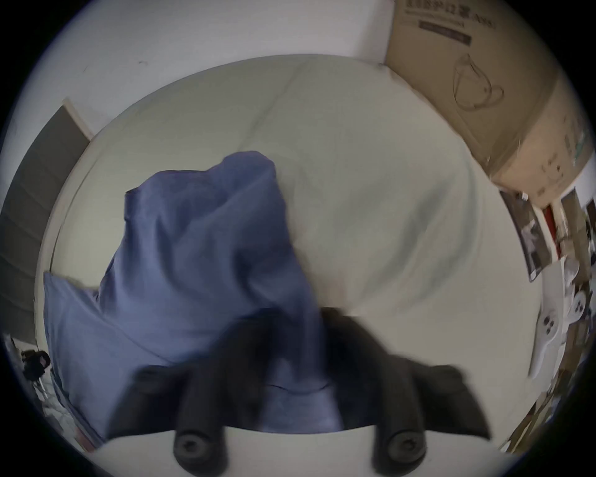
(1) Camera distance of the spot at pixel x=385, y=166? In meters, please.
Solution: 0.152 meters
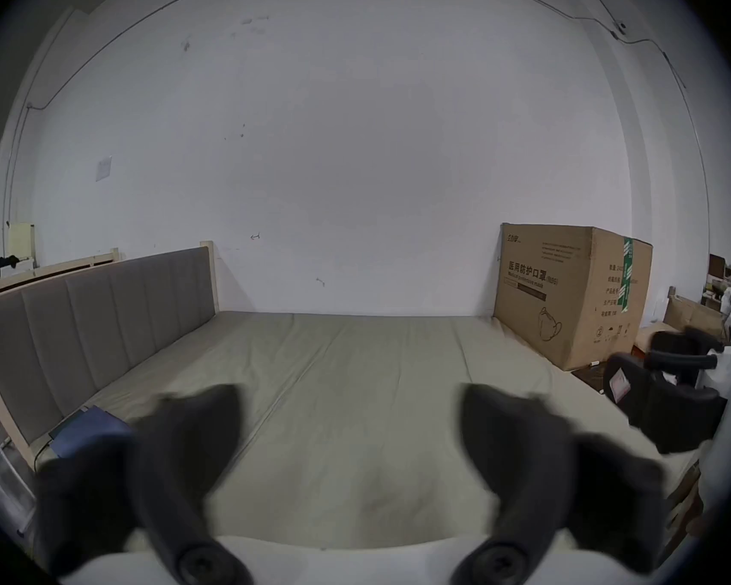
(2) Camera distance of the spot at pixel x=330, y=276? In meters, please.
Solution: 1.156 meters
